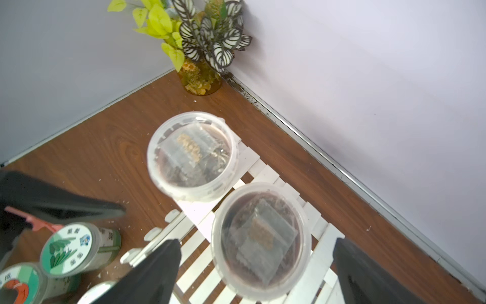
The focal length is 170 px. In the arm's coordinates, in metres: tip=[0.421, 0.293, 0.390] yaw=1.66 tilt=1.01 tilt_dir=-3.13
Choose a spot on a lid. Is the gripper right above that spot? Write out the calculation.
Lid: pixel (66, 253)
Where the gripper would land: (235, 260)
Gap right in the image ≈ -0.309 m
Gap up in the image ≈ 0.007 m
Image right, in the arm's axes = (cos(yaw), sin(yaw)) = (cos(1.66), sin(1.66)) = (-0.089, 0.996)
Image up, in the arm's axes = (-sin(yaw), cos(yaw)) = (-0.996, -0.089)
Move = gap right * image right + gap up * image up = -0.309 * (-0.089, 0.996) + 0.007 * (-0.996, -0.089) = (0.021, -0.308) m
New position = tip + move = (0.421, 0.293) + (0.021, -0.308) = (0.442, -0.015) m
Distance to move = sqrt(0.021^2 + (-0.308)^2) = 0.309 m
Lined up (within 0.02 m)? 0.309 >= 0.02, so no
